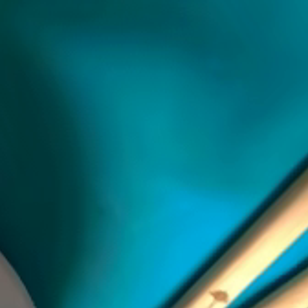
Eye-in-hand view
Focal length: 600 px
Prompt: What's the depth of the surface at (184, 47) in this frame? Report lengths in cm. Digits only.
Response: 10.5

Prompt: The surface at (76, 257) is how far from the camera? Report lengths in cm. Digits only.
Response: 12.4

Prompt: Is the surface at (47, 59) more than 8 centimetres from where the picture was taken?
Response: Yes.

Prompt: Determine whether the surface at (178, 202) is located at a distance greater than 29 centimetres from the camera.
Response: No.

